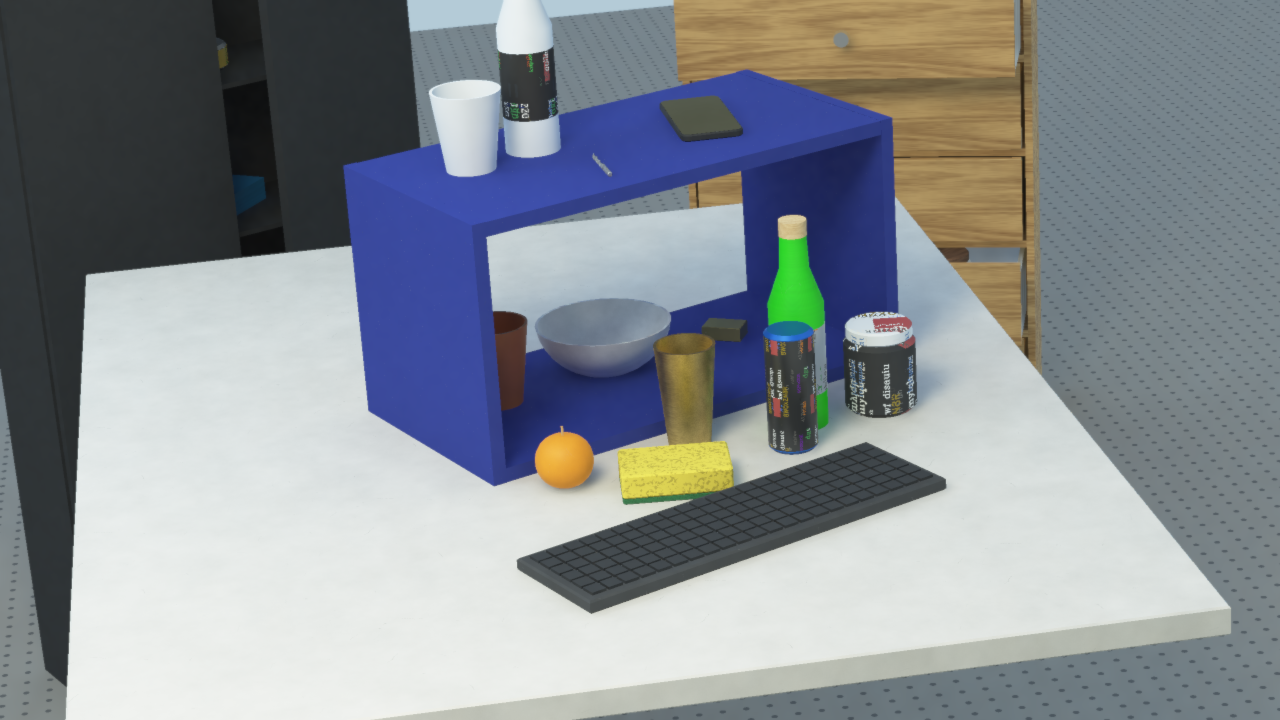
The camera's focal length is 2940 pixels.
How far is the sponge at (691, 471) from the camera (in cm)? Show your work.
Physical size ≈ 11.6 cm
Endpoints: (619, 477), (732, 468)
Size in pixels = √((732 - 619)² + (477 - 468)²) = 113 px
Depth = focal length · physical size / size in pixels = 2940 · 11.6 / 113 = 301.8 cm
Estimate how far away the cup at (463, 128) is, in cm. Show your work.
Physical size ≈ 6.3 cm
Endpoints: (437, 128), (497, 128)
Size in pixels = 497 - 437 = 60 px
Depth = focal length · physical size / size in pixels = 2940 · 6.3 / 60 = 308.7 cm
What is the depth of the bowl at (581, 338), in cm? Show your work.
Physical size ≈ 13.5 cm
Endpoints: (538, 338), (659, 338)
Size in pixels = 659 - 538 = 121 px
Depth = focal length · physical size / size in pixels = 2940 · 13.5 / 121 = 328.0 cm
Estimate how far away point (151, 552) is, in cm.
296.3
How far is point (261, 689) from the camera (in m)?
2.665
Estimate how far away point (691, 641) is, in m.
2.703
